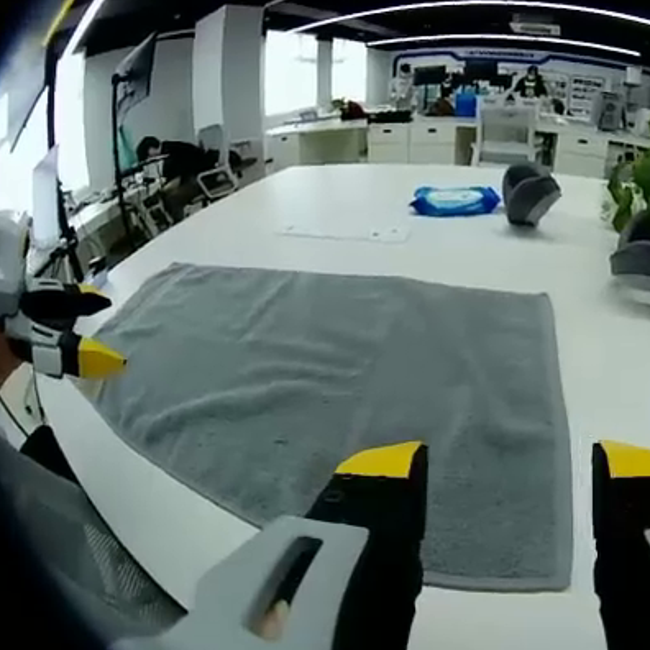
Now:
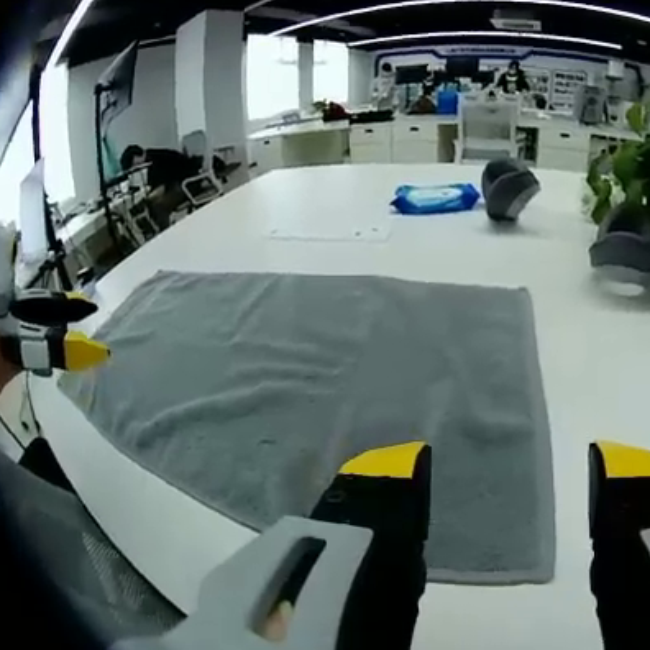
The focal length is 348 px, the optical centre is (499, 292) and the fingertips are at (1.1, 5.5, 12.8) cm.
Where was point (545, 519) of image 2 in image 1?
[562, 527]
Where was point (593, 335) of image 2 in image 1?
[612, 342]
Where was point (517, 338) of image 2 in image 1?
[537, 344]
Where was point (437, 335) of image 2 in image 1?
[455, 339]
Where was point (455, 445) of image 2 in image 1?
[474, 451]
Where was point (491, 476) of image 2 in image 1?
[508, 483]
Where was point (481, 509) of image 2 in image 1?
[498, 516]
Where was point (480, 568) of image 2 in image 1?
[496, 575]
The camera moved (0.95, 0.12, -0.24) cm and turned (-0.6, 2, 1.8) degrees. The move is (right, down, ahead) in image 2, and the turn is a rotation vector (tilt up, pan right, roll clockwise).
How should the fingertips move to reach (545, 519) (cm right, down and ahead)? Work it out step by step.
Same point in image 1: (562, 527)
Lens distortion: too large to triangulate
Depth by eye ≈ 19.7 cm
Right of the camera ≈ 3.1 cm
Down from the camera ≈ 15.4 cm
Offset = (right, down, depth) - fingertips = (3.1, 15.4, 19.7) - (1.1, 5.5, 12.8) = (2.0, 9.9, 6.9) cm
Would closing now pinch that exact spot? no
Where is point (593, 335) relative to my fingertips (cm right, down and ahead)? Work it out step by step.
Same point in image 1: (612, 342)
Lens distortion: small
Without the rotation = (612, 342) rotated by (0.6, -2, -1.8) degrees = (600, 334)
Parallax in x = 600 - 593 = 7 px, too small to triangulate
Depth by eye ≈ 37.1 cm
Right of the camera ≈ 10.3 cm
Down from the camera ≈ 4.8 cm
Offset = (right, down, depth) - fingertips = (10.3, 4.8, 37.1) - (1.1, 5.5, 12.8) = (9.2, -0.7, 24.3) cm
Would closing now pinch that exact spot? no
